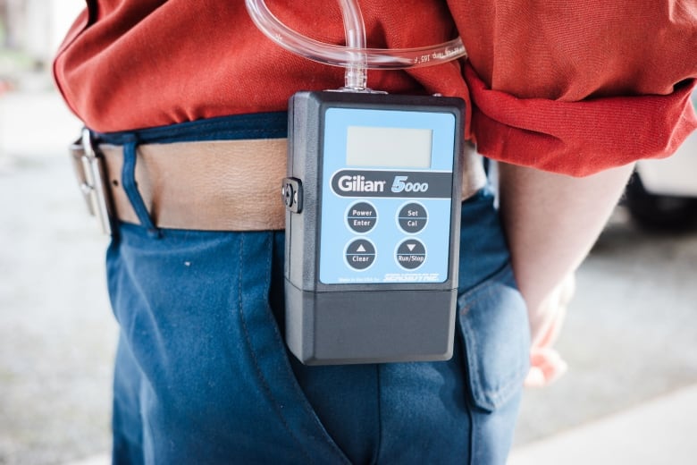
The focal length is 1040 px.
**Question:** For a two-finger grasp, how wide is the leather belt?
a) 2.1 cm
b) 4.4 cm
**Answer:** b) 4.4 cm

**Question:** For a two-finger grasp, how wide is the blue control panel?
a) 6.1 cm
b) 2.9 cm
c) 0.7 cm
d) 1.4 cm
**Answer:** a) 6.1 cm

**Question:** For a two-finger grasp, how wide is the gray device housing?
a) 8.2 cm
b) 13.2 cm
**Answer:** a) 8.2 cm

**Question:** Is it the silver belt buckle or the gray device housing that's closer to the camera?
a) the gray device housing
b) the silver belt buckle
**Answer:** a) the gray device housing

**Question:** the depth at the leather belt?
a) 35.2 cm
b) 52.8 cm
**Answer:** b) 52.8 cm

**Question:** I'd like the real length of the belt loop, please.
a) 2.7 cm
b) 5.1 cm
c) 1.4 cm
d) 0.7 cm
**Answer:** b) 5.1 cm

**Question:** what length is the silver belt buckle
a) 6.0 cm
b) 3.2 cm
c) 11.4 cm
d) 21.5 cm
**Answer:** a) 6.0 cm

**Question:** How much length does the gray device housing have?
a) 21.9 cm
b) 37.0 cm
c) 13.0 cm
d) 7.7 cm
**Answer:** c) 13.0 cm

